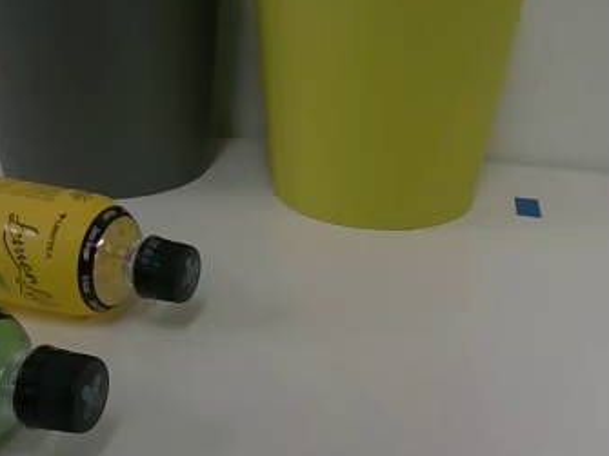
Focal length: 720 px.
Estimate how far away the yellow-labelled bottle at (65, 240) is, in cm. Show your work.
Actual span ≈ 6.1 cm
Edges: (54, 311), (74, 191)
Apparent span = √((74 - 54)² + (311 - 191)²) = 122 px
Distance from the camera = focal length × actual span / apparent span = 720 × 6.1 / 122 = 36.0 cm
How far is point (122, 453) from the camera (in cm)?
29.1
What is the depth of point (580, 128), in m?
0.630
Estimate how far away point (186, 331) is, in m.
0.371
